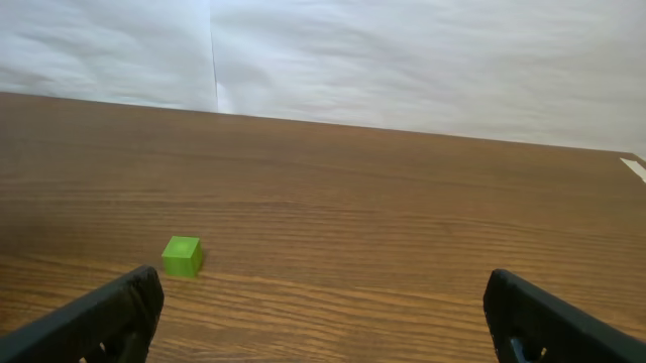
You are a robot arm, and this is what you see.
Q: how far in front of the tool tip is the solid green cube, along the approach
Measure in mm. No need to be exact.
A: 159
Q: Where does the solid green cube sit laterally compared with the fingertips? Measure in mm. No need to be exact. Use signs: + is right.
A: -129
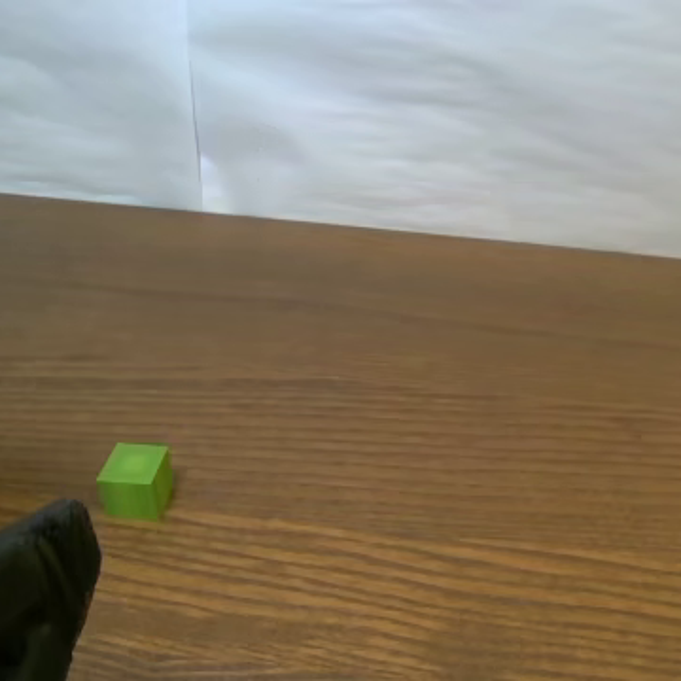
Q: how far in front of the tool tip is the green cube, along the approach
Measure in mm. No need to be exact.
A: 159
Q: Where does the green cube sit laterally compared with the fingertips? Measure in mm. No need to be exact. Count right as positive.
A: -129
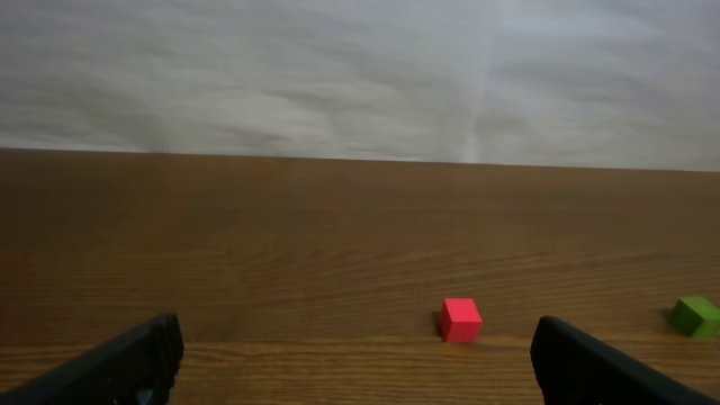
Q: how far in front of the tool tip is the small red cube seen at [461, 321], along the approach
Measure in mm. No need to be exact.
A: 164
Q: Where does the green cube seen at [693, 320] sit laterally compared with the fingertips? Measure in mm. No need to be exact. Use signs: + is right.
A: +303
